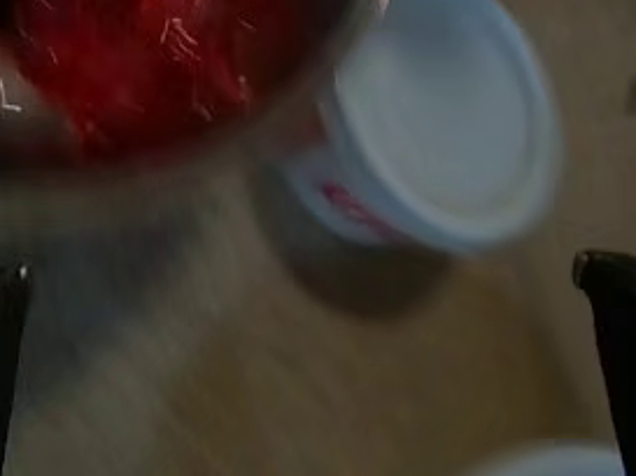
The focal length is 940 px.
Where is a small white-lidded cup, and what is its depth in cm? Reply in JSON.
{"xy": [439, 152], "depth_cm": 21.8}
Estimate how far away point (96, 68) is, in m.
0.18
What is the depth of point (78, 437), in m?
0.20
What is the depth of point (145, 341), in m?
0.21
